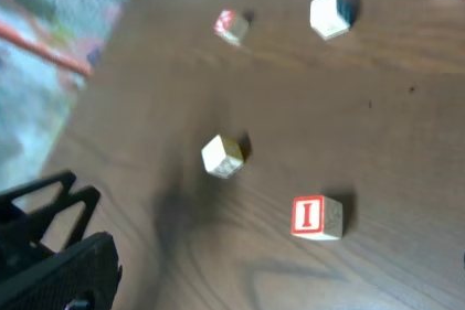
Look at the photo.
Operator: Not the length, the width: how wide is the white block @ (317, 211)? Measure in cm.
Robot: 4.0 cm.
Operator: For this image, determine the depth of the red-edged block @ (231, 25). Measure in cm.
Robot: 46.8 cm.
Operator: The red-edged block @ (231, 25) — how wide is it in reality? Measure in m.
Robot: 0.039 m.
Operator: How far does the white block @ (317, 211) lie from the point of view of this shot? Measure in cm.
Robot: 28.0 cm.
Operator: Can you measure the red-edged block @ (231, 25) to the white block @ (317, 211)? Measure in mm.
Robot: 290 mm.
